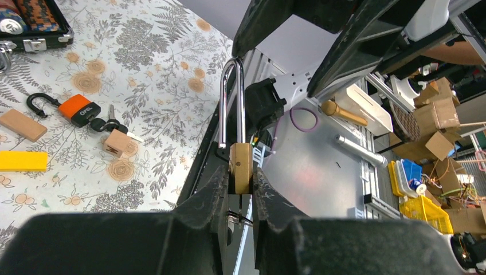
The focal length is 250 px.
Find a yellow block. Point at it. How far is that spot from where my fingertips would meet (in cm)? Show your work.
Where the fingertips would meet: pixel (240, 171), depth ~ 14.9 cm
Yellow block: pixel (22, 161), depth ~ 33.2 cm
Ahead = object depth - fingertip depth = 33.2 - 14.9 = 18.3 cm
Right of the fingertips ~ -30.0 cm
Down from the fingertips ~ 1.1 cm
Distance = sqrt(ahead**2 + right**2 + down**2) = sqrt(18.3**2 + (-30.0)**2 + 1.1**2) = 35.2 cm
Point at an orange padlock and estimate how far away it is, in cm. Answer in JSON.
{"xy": [79, 109], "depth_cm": 39.2}
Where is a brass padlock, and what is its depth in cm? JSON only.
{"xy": [240, 160], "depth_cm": 12.7}
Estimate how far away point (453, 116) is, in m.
2.586
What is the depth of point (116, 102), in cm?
45.3
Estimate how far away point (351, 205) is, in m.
0.704
